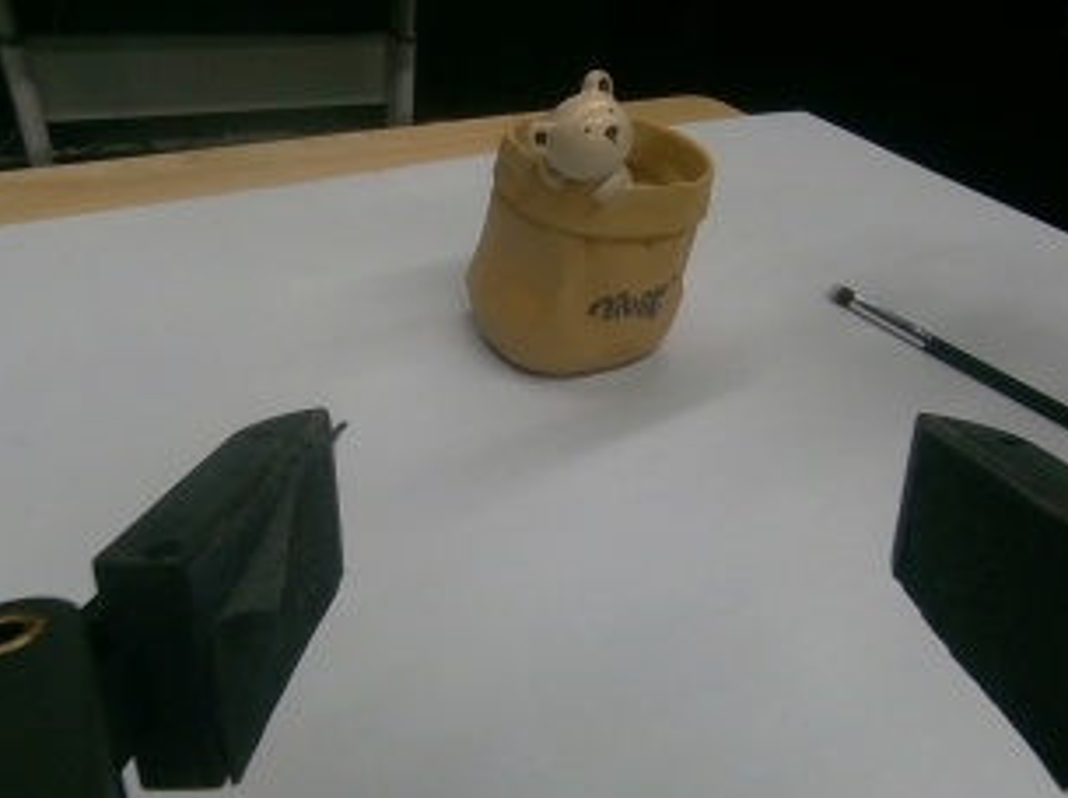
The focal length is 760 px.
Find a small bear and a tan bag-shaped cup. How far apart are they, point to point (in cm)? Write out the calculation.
Small bear: pixel (583, 138), depth ≈ 22.8 cm
Tan bag-shaped cup: pixel (583, 260), depth ≈ 26.1 cm
Offset in the image plane ≈ 3.0 cm
Depth offset = 26.1 − 22.8 = 3.3 cm
Distance = √(offset in the image plane² + depth offset²) = √(3.0² + 3.3²) = 4.5 cm
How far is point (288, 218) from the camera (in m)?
0.355
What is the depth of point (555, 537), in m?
0.231
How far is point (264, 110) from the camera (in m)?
1.604
